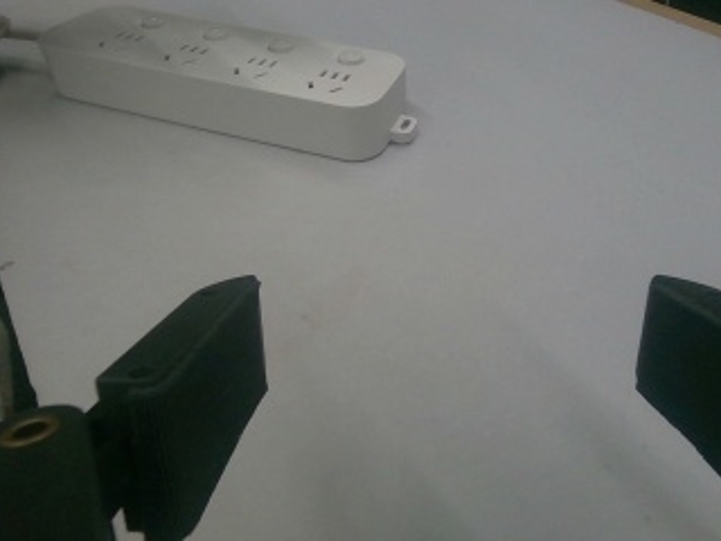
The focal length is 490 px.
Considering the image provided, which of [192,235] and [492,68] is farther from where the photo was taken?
[492,68]

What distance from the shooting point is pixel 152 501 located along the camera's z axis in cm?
6.6

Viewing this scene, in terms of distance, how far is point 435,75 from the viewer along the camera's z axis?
322 millimetres

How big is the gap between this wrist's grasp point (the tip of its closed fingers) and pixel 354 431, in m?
0.061

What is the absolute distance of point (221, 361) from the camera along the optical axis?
0.077 meters

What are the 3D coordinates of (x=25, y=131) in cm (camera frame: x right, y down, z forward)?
(-17.7, -7.4, 27.2)

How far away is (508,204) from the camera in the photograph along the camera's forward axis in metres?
0.228

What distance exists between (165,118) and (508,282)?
0.676 ft

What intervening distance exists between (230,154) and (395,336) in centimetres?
14.1

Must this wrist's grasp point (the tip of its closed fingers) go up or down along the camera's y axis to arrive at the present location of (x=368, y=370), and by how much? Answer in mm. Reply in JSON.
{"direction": "down", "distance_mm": 27}

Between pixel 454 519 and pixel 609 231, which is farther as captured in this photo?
pixel 609 231

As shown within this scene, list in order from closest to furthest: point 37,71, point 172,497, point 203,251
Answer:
point 172,497 → point 203,251 → point 37,71

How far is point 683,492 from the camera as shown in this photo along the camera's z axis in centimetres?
13.4

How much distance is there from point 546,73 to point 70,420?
348mm

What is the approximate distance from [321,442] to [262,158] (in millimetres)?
156

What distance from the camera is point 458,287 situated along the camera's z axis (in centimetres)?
19.1

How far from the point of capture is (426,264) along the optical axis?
200mm

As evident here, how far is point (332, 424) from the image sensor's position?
152 mm

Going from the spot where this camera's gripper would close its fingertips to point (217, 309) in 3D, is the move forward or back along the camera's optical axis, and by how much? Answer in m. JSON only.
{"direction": "back", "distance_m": 0.030}

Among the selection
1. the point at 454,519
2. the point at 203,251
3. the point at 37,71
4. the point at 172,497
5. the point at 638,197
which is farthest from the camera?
the point at 37,71

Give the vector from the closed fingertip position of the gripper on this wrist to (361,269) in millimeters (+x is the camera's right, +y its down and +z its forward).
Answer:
(-16, -7, 88)

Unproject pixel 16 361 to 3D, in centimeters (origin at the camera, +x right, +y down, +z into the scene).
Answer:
(-11.7, 3.1, 17.5)

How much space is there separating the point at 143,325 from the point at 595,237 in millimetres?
188

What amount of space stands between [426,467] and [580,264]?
4.32 inches

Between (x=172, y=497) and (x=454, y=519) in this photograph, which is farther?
(x=454, y=519)

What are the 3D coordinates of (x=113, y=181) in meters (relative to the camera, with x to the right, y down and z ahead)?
(-0.117, -0.042, 0.241)

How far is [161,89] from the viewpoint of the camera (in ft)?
0.869
